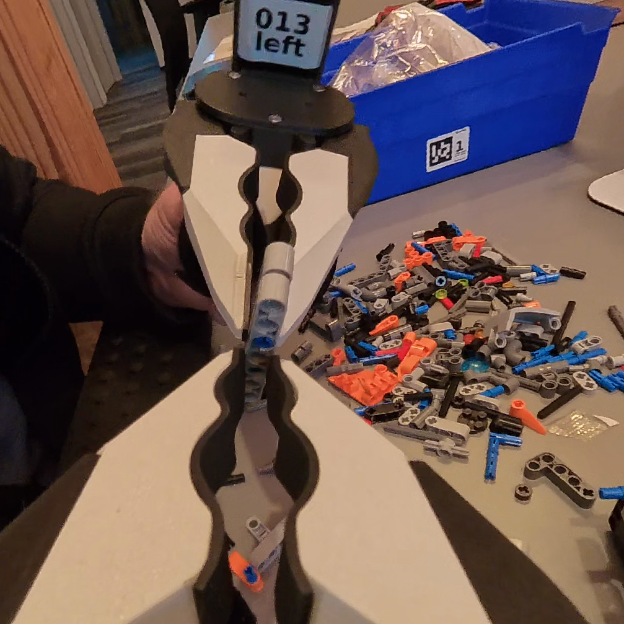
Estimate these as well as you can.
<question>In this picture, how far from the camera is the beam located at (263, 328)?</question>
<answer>about 5.2 inches</answer>
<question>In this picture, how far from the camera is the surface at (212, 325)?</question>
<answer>about 16.0 inches</answer>
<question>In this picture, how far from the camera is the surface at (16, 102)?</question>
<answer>about 26.8 inches</answer>
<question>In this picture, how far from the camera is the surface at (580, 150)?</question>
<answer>about 21.4 inches</answer>
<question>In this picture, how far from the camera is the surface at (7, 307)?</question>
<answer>about 12.6 inches</answer>
